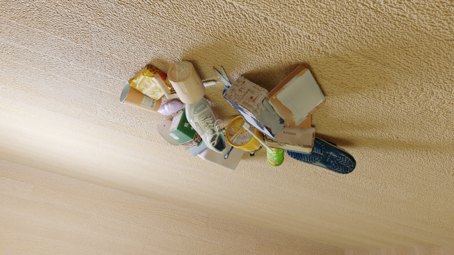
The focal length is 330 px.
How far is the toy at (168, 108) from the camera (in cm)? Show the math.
Edge pixels: (160, 113), (180, 102)
Actual size across the line of sight: about 8.3 cm
Apparent size = sqrt((180 - 160)^2 + (113 - 102)^2) = 23 px
Depth = focal length * actual size / apparent size = 330 * 8.3 / 23 = 119.1 cm
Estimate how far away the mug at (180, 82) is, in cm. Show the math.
Edge pixels: (173, 64), (196, 103)
Actual size across the line of sight: about 13.1 cm
Apparent size = sqrt((196 - 173)^2 + (103 - 64)^2) = 45 px
Depth = focal length * actual size / apparent size = 330 * 13.1 / 45 = 96.1 cm
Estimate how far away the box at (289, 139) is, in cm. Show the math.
Edge pixels: (264, 138), (314, 139)
Actual size across the line of sight: about 17.4 cm
Apparent size = sqrt((314 - 264)^2 + (139 - 138)^2) = 50 px
Depth = focal length * actual size / apparent size = 330 * 17.4 / 50 = 114.8 cm
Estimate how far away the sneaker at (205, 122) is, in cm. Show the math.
Edge pixels: (188, 104), (221, 153)
Actual size across the line of sight: about 19.9 cm
Apparent size = sqrt((221 - 188)^2 + (153 - 104)^2) = 59 px
Depth = focal length * actual size / apparent size = 330 * 19.9 / 59 = 111.3 cm
